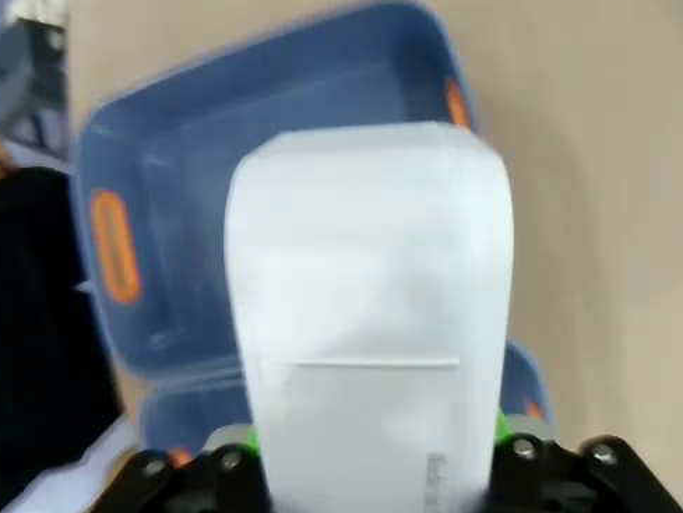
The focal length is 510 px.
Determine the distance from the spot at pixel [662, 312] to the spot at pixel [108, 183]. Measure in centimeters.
~44.2 centimeters.
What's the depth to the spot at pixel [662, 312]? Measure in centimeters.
~33.3 centimeters.
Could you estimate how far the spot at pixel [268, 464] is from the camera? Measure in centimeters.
~9.4 centimeters.
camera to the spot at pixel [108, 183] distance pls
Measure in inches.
~14.4 inches.
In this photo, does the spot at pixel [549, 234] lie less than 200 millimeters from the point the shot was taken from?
No.
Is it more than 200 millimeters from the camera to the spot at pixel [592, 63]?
Yes.
